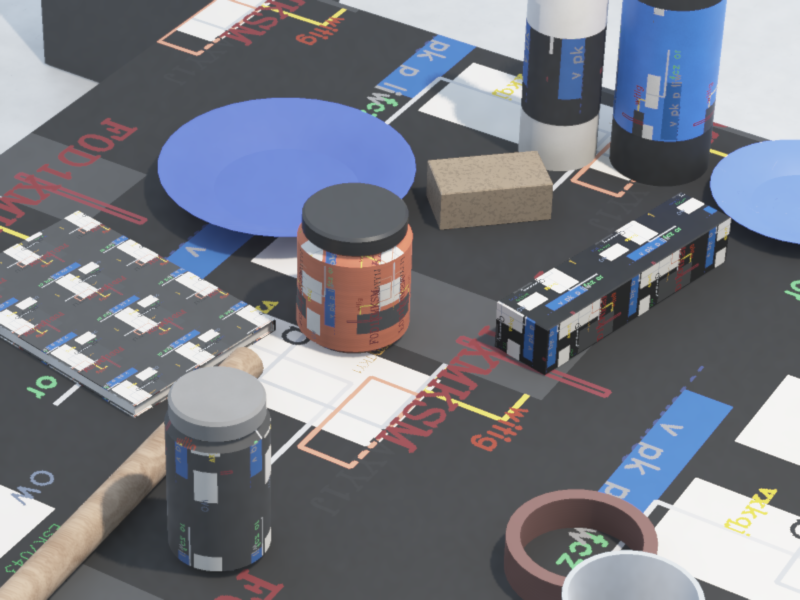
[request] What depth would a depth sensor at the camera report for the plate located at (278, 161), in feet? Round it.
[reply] Roughly 6 feet.
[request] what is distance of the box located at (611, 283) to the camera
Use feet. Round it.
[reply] About 6 feet from the camera.
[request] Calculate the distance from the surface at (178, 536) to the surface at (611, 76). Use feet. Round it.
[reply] That's roughly 7 feet.
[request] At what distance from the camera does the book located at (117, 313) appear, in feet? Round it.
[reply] 6 feet or so.
